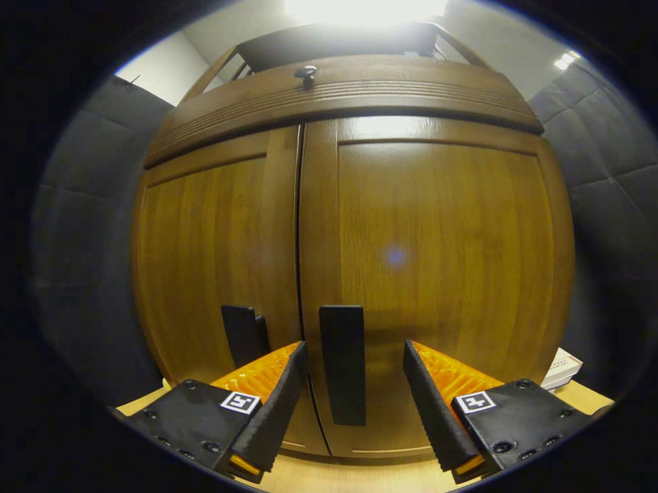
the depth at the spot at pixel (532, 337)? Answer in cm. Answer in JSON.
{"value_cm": 13.1}
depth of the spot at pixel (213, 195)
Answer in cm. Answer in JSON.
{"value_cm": 20.6}
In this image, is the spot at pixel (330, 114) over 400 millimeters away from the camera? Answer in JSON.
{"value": false}
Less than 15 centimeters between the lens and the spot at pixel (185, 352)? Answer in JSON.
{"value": false}
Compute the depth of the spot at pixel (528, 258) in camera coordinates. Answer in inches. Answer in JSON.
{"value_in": 5.5}
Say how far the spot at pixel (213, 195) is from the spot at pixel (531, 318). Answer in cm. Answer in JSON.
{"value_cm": 35.5}
